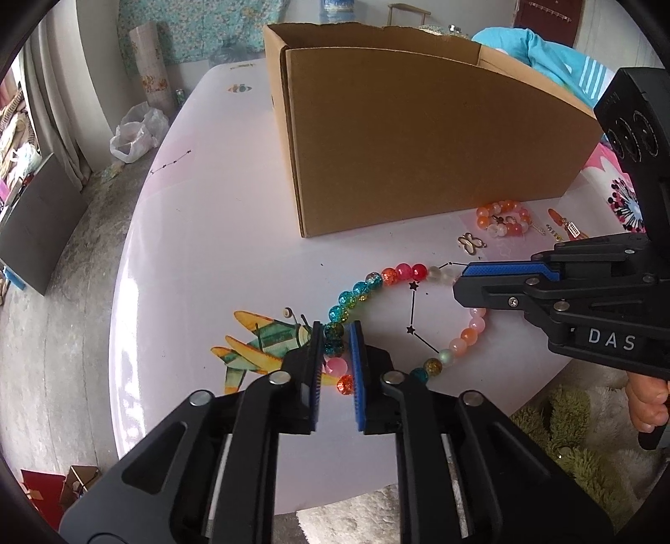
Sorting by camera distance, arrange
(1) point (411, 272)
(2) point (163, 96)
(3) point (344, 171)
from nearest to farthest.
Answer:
(3) point (344, 171) → (1) point (411, 272) → (2) point (163, 96)

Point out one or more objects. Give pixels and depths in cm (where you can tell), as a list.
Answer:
- white table (209, 234): 16.2 cm
- cardboard box (419, 138): 11.4 cm
- multicoloured bead necklace (379, 278)

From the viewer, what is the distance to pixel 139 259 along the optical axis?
0.487ft

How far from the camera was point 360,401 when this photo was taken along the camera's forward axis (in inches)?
2.76

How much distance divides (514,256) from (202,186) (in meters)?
0.258

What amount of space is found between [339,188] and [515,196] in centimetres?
16.3

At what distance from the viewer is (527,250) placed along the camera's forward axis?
16.8 cm

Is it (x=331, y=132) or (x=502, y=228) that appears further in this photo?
(x=502, y=228)

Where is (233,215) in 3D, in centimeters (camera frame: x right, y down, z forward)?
(-7.5, -3.7, 17.1)

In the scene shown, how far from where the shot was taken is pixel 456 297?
0.131 meters

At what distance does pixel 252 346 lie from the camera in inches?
4.91

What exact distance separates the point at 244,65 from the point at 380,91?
1.827 feet

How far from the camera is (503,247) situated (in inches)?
6.62

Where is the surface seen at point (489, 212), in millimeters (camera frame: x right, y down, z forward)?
(120, -44, 176)

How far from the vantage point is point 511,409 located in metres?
0.107

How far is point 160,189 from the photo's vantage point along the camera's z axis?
0.617 ft

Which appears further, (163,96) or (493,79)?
(163,96)

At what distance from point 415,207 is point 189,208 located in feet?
0.552
